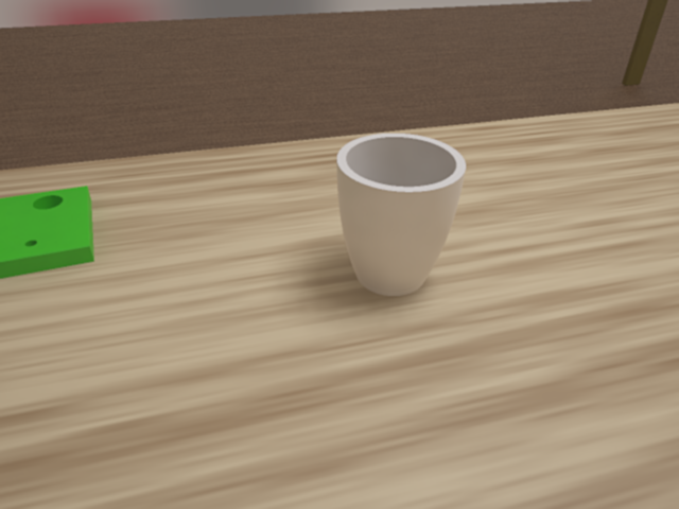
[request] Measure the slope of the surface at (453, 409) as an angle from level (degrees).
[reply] 0
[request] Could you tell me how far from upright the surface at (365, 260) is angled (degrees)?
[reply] 13
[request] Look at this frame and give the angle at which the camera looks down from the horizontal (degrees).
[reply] 36
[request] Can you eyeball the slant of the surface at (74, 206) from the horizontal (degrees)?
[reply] 0
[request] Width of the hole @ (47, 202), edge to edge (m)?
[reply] 0.015
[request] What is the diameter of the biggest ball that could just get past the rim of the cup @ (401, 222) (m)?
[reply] 0.046
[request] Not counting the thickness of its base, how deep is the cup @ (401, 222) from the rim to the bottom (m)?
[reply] 0.056
